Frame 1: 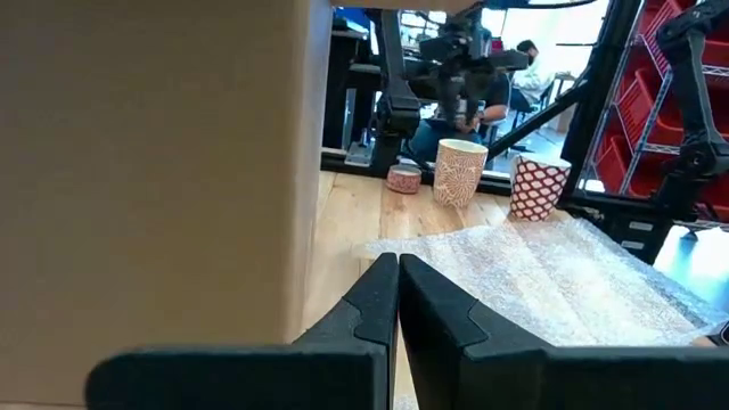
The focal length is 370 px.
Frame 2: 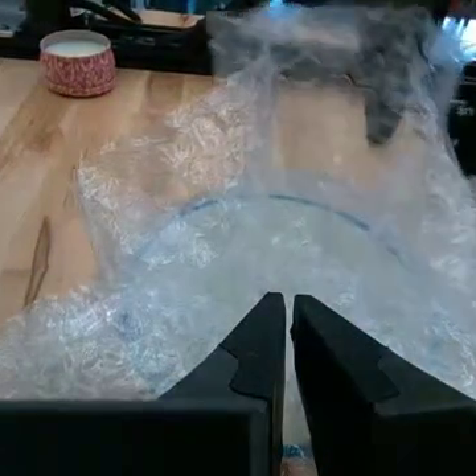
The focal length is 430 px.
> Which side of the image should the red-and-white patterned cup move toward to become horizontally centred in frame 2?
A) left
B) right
B)
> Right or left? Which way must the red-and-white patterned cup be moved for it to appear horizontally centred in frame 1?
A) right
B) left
B)
